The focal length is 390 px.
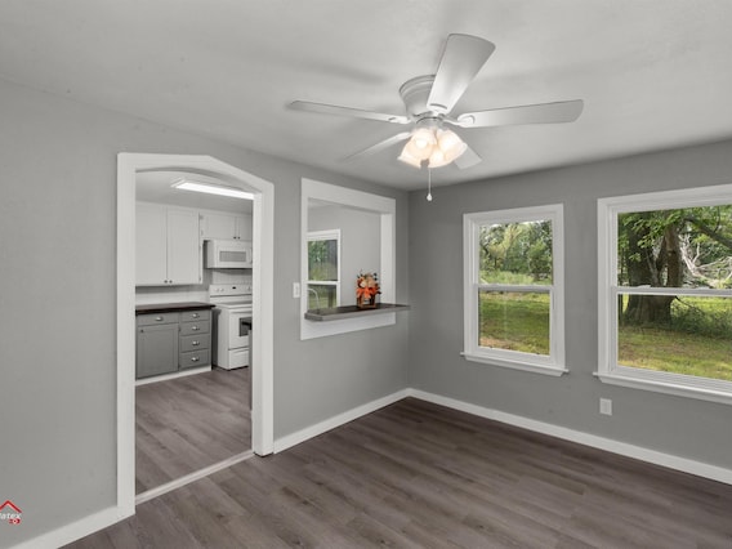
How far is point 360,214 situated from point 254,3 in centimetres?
372

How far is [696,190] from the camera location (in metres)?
2.76

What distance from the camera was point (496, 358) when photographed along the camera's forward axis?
3772 mm

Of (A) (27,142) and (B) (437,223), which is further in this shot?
(B) (437,223)

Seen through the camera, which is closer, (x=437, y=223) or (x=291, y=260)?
(x=291, y=260)

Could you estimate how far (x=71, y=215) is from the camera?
2.07 meters

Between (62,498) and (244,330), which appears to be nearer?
(62,498)

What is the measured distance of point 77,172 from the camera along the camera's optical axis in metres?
2.09

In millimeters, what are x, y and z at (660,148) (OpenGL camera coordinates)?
(2136, 911, -2825)

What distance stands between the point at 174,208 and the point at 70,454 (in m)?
3.99

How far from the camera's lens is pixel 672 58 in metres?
1.65

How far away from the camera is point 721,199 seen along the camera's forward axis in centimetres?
272

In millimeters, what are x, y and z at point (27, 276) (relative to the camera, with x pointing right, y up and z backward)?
(-1702, -10, -1945)

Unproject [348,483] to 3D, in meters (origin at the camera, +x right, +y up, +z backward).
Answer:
(-0.12, -1.43, -2.65)

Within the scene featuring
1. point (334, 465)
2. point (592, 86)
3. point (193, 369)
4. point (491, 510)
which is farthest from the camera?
point (193, 369)

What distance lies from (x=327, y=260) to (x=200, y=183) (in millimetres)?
2066

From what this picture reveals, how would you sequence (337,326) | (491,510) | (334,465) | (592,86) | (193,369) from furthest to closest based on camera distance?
1. (193,369)
2. (337,326)
3. (334,465)
4. (491,510)
5. (592,86)

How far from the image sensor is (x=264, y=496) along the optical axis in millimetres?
2491

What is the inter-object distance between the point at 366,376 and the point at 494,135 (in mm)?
2541

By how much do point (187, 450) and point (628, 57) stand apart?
374 centimetres

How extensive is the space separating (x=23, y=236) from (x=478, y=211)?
3461 mm

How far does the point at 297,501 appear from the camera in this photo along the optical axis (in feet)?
8.00

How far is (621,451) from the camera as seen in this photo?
3.08 metres
